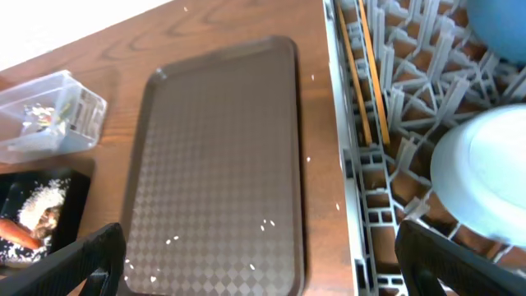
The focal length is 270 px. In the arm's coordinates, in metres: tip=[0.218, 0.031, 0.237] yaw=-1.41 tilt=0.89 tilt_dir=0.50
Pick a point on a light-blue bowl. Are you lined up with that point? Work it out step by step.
Light-blue bowl: pixel (496, 16)
Spot straight below the gripper: (342, 253)
Error right in the image ≈ 0.174 m
Error up in the image ≈ 0.208 m
Image right, in the arm's axes = (cos(yaw), sin(yaw)) = (cos(-1.41), sin(-1.41)) = (0.160, -0.987)
Image up, in the arm's axes = (-sin(yaw), cos(yaw)) = (0.987, 0.160)
Move = error right * image right + error up * image up = 0.174 * (0.160, -0.987) + 0.208 * (0.987, 0.160) = (0.233, -0.138) m
New position = tip + move = (0.218, 0.031) + (0.233, -0.138) = (0.451, -0.107) m
Distance to move = sqrt(0.233^2 + (-0.138)^2) = 0.271 m
Lined up (within 0.02 m)? 0.271 >= 0.02, so no
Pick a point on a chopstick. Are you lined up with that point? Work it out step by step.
Chopstick: pixel (355, 74)
Spot straight below the gripper: (342, 253)
Error right in the image ≈ 0.043 m
Error up in the image ≈ 0.223 m
Image right, in the arm's axes = (cos(yaw), sin(yaw)) = (cos(-1.41), sin(-1.41)) = (0.160, -0.987)
Image up, in the arm's axes = (-sin(yaw), cos(yaw)) = (0.987, 0.160)
Move = error right * image right + error up * image up = 0.043 * (0.160, -0.987) + 0.223 * (0.987, 0.160) = (0.227, -0.007) m
New position = tip + move = (0.218, 0.031) + (0.227, -0.007) = (0.445, 0.024) m
Distance to move = sqrt(0.227^2 + (-0.007)^2) = 0.227 m
Lined up (within 0.02 m)? 0.227 >= 0.02, so no
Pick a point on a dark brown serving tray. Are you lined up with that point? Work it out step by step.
Dark brown serving tray: pixel (210, 220)
Spot straight below the gripper: (342, 253)
Error right in the image ≈ -0.177 m
Error up in the image ≈ 0.043 m
Image right, in the arm's axes = (cos(yaw), sin(yaw)) = (cos(-1.41), sin(-1.41)) = (0.160, -0.987)
Image up, in the arm's axes = (-sin(yaw), cos(yaw)) = (0.987, 0.160)
Move = error right * image right + error up * image up = -0.177 * (0.160, -0.987) + 0.043 * (0.987, 0.160) = (0.014, 0.182) m
New position = tip + move = (0.218, 0.031) + (0.014, 0.182) = (0.232, 0.213) m
Distance to move = sqrt(0.014^2 + 0.182^2) = 0.183 m
Lined up (within 0.02 m)? 0.183 >= 0.02, so no
